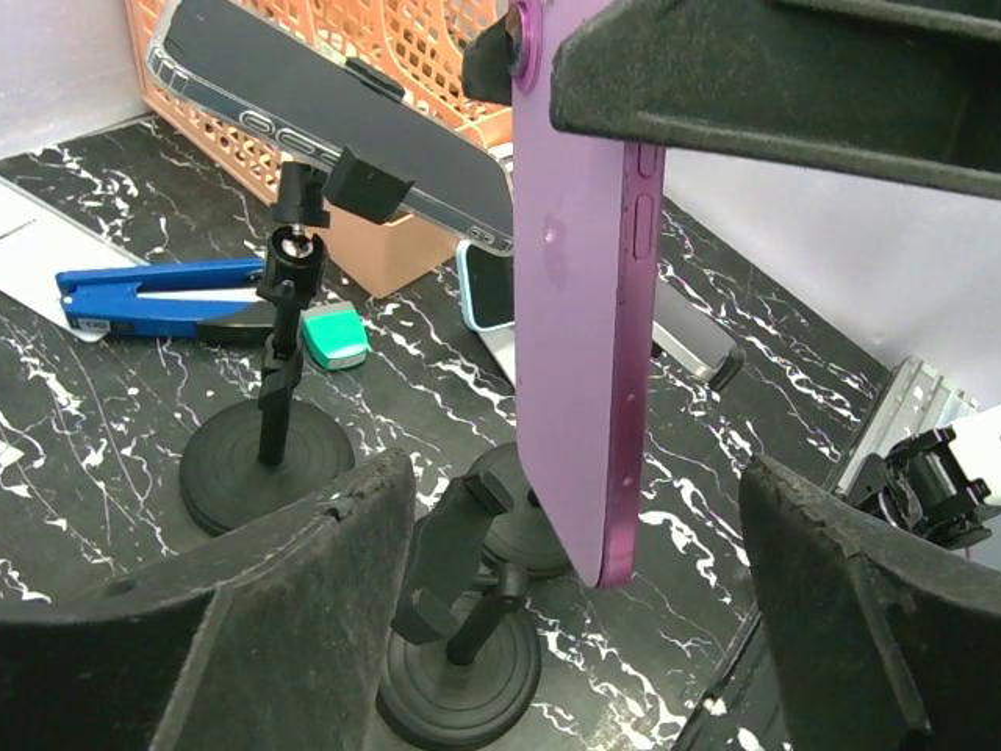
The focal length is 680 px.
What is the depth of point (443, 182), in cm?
28.3
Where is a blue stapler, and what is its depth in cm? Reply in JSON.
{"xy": [107, 305], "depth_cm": 47.6}
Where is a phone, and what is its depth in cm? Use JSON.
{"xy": [488, 298], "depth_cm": 52.6}
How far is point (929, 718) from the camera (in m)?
0.067
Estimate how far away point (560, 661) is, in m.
0.469
